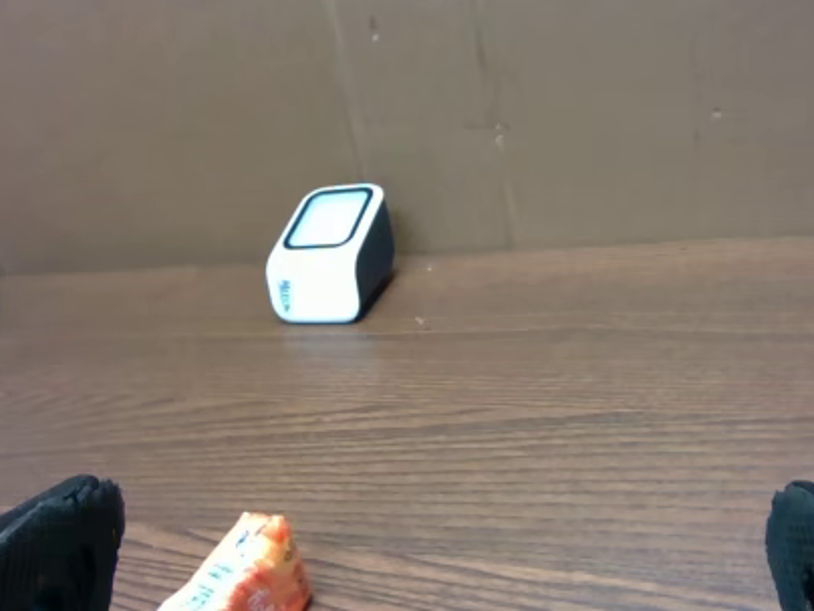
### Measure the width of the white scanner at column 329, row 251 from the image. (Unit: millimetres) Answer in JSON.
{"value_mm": 114}

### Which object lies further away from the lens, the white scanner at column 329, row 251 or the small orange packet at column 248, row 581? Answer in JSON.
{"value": "white scanner"}

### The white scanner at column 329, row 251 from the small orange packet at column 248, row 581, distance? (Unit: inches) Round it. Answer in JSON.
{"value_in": 13}

